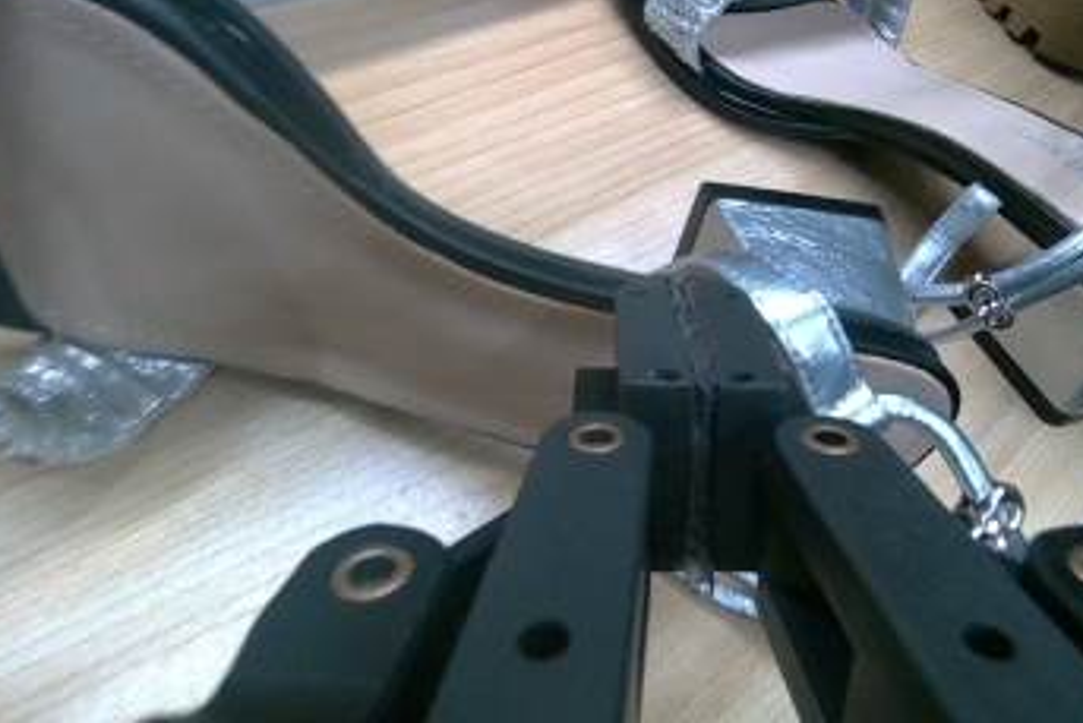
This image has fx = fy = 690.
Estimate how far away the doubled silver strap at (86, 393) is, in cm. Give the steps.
Physical span ≈ 2.3 cm
Edge pixels: (86, 348), (86, 459)
Span in pixels = 459 - 348 = 111 px
Depth = focal length * physical span / span in pixels = 690 * 2.3 / 111 = 14.3 cm
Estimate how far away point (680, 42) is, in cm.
23.7
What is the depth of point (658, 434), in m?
0.084
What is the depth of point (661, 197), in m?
0.220
